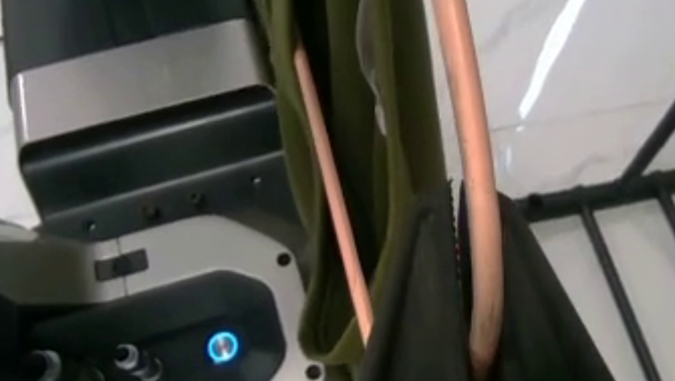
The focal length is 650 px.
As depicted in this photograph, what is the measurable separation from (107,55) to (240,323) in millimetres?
175

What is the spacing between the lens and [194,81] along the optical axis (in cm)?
37.8

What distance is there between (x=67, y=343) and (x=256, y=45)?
192mm

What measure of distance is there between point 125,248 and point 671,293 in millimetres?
901

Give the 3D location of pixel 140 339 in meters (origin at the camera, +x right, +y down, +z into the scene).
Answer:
(-0.100, 0.077, 0.341)

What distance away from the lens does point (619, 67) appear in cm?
117.7

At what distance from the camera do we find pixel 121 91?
37.9 cm

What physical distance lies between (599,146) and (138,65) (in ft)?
3.011

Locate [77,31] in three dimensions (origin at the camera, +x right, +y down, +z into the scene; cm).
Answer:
(-15.1, -9.3, 40.2)

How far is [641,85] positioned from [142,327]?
1.088m

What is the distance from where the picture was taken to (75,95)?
1.246ft

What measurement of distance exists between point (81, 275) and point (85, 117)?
0.090 m

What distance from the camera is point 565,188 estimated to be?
41.28 inches

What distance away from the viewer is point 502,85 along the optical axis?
3.814 ft

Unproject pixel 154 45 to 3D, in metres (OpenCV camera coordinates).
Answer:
(-0.104, -0.084, 0.391)

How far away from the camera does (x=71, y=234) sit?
1.227 feet

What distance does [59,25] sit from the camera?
1.331 feet

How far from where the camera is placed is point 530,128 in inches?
44.11
